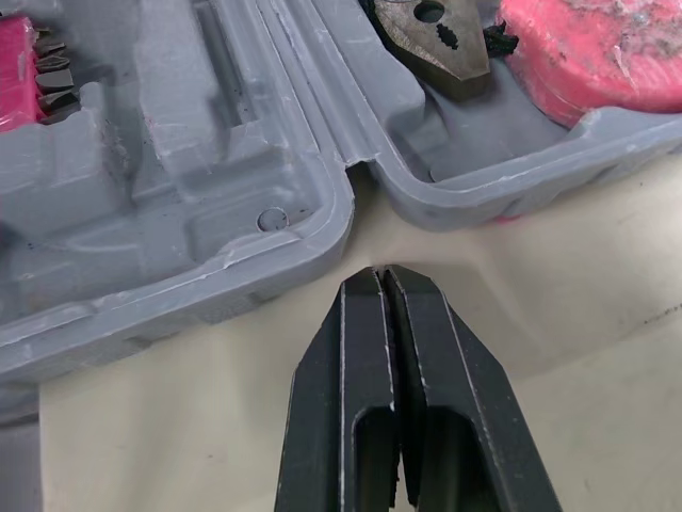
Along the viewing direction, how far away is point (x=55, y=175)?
9.6 centimetres
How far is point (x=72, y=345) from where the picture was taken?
7.8 centimetres
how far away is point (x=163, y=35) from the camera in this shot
11.7 centimetres
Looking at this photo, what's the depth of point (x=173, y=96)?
10.8 centimetres
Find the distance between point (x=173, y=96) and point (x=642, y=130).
11.2 centimetres
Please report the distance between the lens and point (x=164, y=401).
9.6 centimetres
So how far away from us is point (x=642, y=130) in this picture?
9.1 centimetres
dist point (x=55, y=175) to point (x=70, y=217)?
1.0 centimetres
